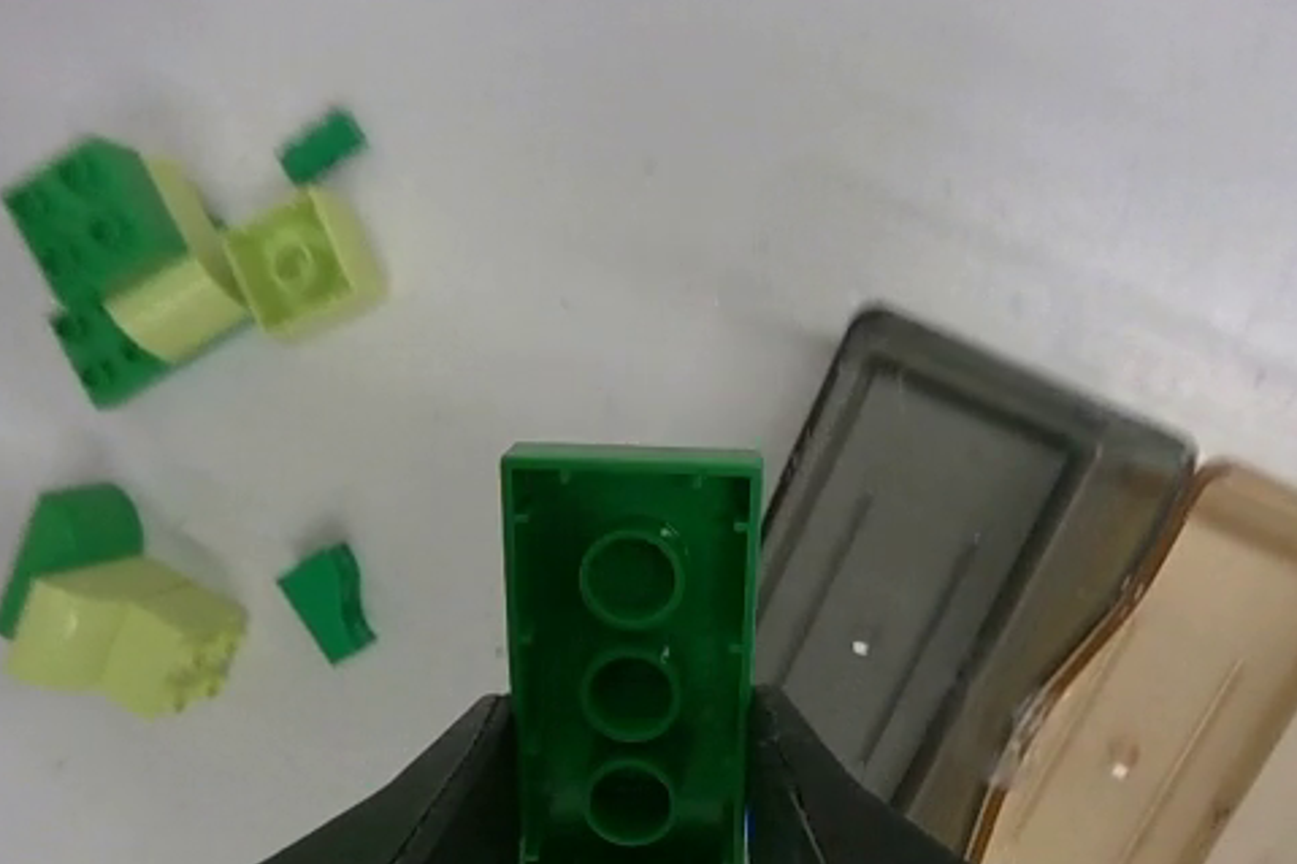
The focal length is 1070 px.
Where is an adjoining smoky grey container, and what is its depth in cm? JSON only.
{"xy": [968, 510], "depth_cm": 29.8}
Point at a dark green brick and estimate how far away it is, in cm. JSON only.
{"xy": [629, 540], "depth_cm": 13.0}
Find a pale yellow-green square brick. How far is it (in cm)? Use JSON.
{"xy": [304, 261], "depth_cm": 29.7}
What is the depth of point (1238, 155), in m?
0.273
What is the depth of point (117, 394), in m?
0.320
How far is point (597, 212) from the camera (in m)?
0.300
